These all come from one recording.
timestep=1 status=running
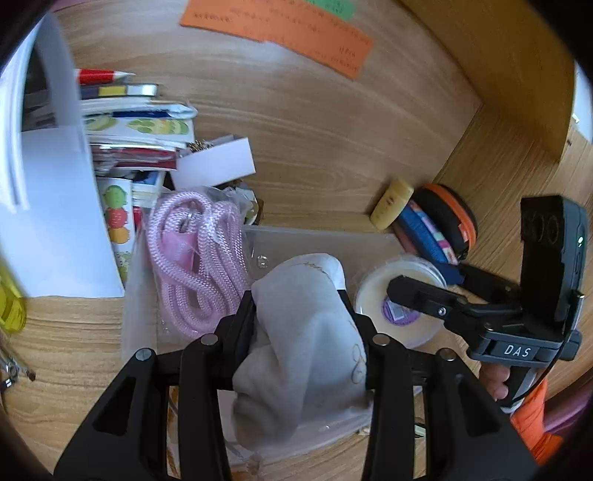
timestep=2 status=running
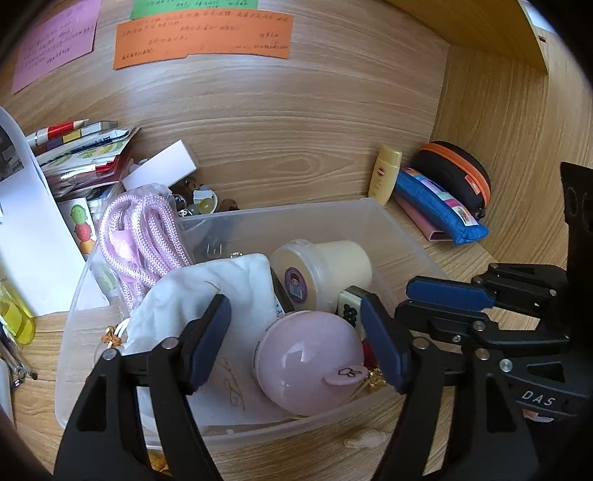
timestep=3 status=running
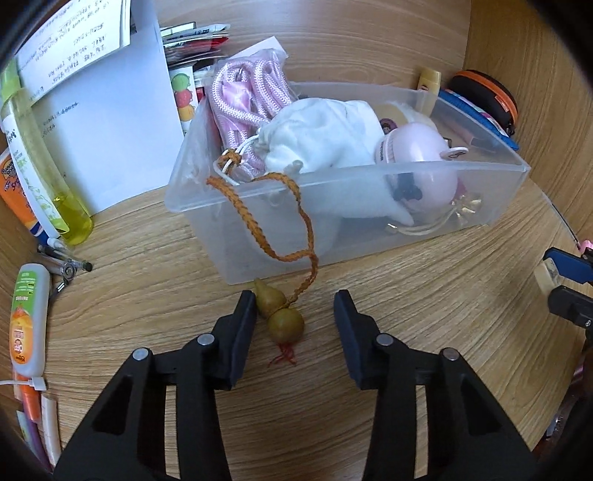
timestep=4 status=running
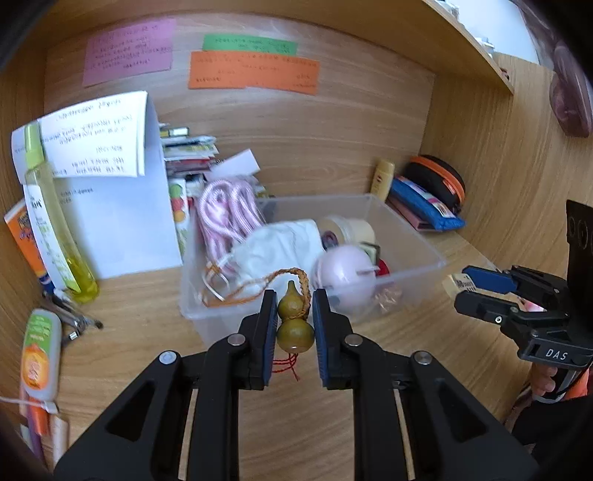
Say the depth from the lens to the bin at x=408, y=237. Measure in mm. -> 261mm
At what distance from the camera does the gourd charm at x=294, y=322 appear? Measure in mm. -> 106mm
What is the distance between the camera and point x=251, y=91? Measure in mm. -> 291mm
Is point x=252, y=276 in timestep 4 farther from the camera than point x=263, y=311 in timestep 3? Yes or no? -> Yes
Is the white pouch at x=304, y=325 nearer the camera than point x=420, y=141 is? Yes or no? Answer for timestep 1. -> Yes
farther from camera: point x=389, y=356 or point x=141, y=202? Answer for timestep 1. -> Point x=141, y=202
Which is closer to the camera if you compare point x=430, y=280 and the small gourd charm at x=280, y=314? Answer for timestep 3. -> The small gourd charm at x=280, y=314
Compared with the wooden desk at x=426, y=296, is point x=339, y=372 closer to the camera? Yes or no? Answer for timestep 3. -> Yes
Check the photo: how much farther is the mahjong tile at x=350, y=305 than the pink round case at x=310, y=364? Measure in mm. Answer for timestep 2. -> 53mm
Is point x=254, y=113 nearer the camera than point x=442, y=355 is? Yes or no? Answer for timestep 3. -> No
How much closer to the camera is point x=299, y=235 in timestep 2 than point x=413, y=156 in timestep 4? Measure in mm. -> 287mm
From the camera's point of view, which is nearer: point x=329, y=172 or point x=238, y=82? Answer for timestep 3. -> Point x=329, y=172
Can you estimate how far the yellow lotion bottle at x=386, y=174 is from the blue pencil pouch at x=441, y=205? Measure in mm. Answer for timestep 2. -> 102mm
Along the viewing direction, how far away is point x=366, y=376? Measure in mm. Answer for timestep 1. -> 69mm
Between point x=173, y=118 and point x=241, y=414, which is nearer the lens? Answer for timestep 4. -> Point x=241, y=414
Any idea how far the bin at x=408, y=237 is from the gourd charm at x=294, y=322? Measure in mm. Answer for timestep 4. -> 213mm
